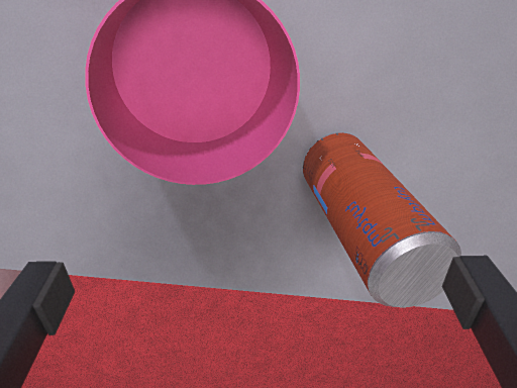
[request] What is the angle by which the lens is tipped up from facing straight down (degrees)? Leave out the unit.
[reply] 34
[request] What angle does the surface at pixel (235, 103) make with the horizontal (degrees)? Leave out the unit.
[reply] 0
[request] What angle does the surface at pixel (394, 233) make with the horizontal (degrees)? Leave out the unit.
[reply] 90
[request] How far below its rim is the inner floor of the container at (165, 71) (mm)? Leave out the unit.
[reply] 47
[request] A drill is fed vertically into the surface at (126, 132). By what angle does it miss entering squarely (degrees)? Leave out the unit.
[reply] 82
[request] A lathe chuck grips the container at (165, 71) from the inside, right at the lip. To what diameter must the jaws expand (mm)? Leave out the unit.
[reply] 115
